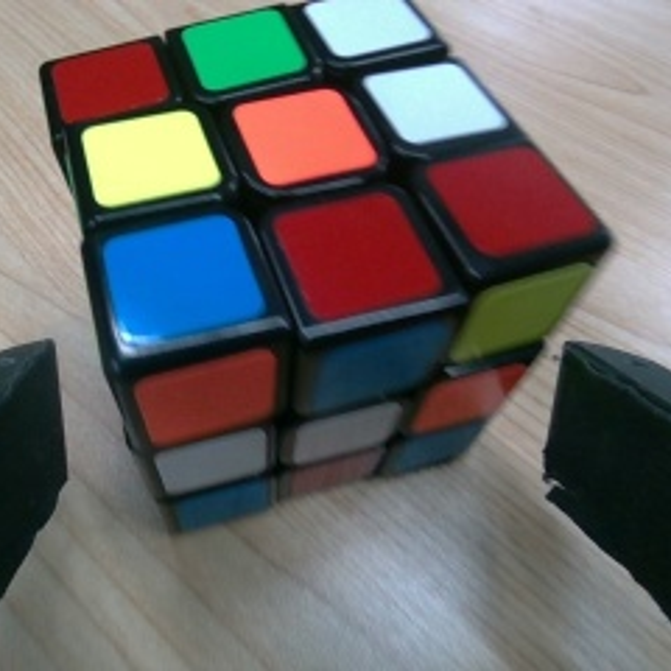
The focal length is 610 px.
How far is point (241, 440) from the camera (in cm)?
7.8
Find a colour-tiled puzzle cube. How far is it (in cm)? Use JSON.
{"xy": [345, 244], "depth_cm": 6.6}
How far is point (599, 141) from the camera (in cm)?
15.7
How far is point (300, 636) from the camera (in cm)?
9.6
